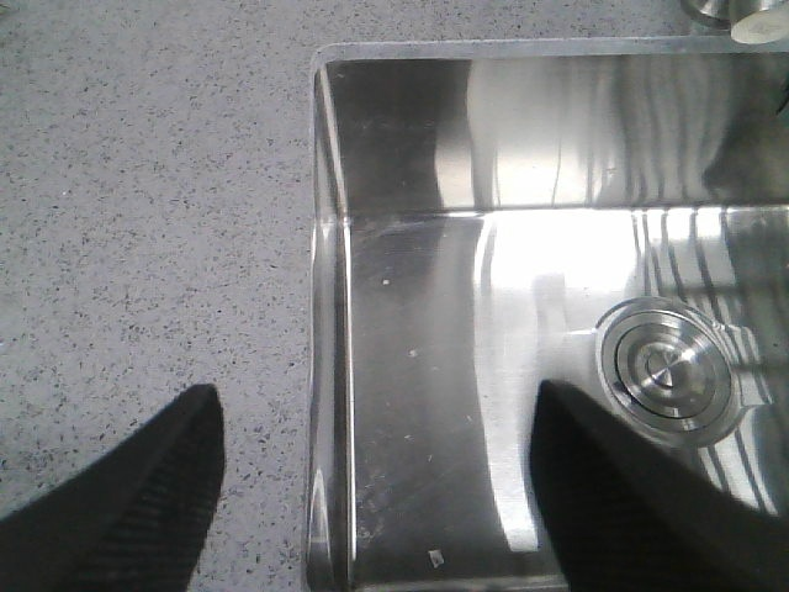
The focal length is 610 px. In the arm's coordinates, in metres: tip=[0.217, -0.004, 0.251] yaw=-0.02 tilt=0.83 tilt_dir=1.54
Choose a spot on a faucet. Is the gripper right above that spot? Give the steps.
Faucet: at (757, 21)
Spot straight below the gripper: (364, 530)
Error right in the image ~ 0.235 m
Error up in the image ~ 0.279 m
Image right, in the arm's axes = (cos(yaw), sin(yaw)) = (cos(-0.02), sin(-0.02)) = (1.000, -0.020)
Image up, in the arm's axes = (-sin(yaw), cos(yaw)) = (0.020, 1.000)
Move = error right * image right + error up * image up = 0.235 * (1.000, -0.020) + 0.279 * (0.020, 1.000) = (0.241, 0.274) m
Target = tip + move = (0.217, -0.004) + (0.241, 0.274) = (0.458, 0.270) m
Length of the move = sqrt(0.241**2 + 0.274**2) = 0.365 m
Lined up (within 0.02 m)? 0.365 >= 0.02, so no
